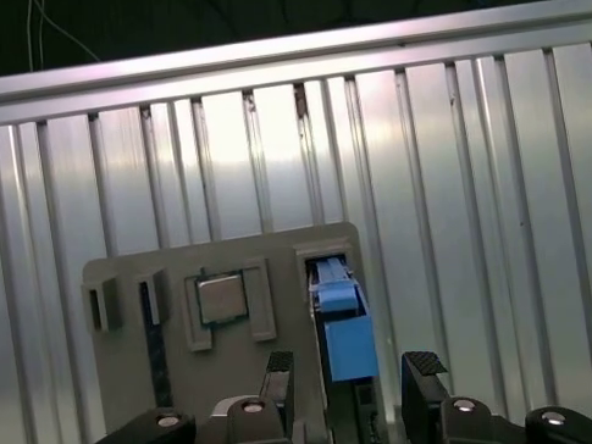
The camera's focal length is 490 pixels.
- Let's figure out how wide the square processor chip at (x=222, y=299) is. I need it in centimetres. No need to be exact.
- Roughly 3 cm.
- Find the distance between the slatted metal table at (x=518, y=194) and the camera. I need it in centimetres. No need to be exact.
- Roughly 38 cm.
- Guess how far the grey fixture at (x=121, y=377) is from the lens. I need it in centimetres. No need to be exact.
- About 36 cm from the camera.
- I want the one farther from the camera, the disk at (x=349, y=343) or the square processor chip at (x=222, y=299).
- That would be the square processor chip.
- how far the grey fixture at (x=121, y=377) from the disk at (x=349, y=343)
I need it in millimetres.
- Around 228 mm.
